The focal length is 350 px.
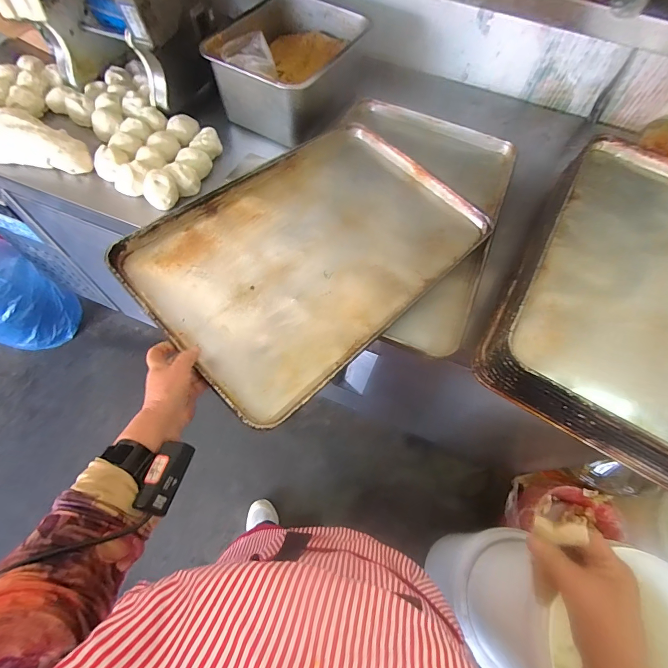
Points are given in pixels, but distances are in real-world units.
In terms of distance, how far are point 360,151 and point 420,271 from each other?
1.056ft

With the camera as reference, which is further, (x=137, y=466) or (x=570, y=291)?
(x=570, y=291)

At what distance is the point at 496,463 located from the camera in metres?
1.189

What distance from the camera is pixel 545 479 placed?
105.3 centimetres

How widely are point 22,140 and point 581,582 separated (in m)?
1.135

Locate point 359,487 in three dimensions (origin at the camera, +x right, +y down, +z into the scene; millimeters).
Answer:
(91, 553, 1281)

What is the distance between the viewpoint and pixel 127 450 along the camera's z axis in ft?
1.258

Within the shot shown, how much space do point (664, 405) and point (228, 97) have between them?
971 millimetres

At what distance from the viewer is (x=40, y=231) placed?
0.980 metres

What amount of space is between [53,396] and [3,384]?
0.547ft

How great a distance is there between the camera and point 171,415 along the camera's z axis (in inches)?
16.75

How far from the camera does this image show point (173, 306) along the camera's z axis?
563 mm

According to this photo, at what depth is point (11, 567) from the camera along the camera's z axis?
29.4 cm

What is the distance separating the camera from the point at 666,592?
1.975ft

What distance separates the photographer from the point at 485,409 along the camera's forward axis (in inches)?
47.84

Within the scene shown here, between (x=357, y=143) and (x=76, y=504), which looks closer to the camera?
(x=76, y=504)

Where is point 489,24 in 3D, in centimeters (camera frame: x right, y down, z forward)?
(38.8, -77.1, 88.4)

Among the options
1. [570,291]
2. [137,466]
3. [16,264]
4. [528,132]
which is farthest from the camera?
[16,264]

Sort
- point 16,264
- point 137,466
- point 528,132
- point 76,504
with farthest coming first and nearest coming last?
point 16,264, point 528,132, point 137,466, point 76,504

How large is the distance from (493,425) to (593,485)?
305mm

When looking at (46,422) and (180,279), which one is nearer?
(180,279)

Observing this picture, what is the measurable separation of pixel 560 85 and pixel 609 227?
56.4cm

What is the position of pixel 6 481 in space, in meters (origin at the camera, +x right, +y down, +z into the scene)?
(-1.212, 0.546, 1.314)
